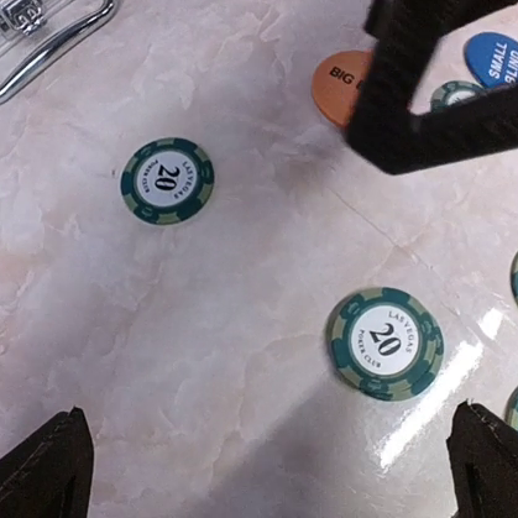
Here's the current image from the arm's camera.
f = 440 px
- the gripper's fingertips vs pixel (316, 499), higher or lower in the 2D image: higher
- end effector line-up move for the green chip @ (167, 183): left: 1.6in, up: 0.9in
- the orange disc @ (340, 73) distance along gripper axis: 5.8in
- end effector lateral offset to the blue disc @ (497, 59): right: 5.0in
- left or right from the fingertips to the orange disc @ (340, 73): right
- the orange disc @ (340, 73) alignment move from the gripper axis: right: 1.4in, up: 2.5in
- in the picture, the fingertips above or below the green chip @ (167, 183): below
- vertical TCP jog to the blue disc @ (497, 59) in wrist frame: up: 3.0in
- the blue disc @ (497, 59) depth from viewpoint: 8.1in
